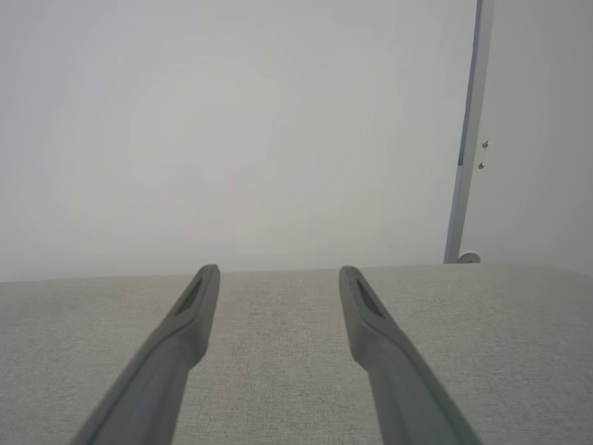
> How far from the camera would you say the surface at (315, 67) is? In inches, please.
about 18in
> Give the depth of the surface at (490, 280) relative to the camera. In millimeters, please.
about 363mm
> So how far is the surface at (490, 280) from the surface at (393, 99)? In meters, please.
about 0.28m
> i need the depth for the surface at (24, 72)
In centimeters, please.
about 45cm
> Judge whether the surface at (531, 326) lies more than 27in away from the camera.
no
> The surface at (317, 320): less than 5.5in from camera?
no
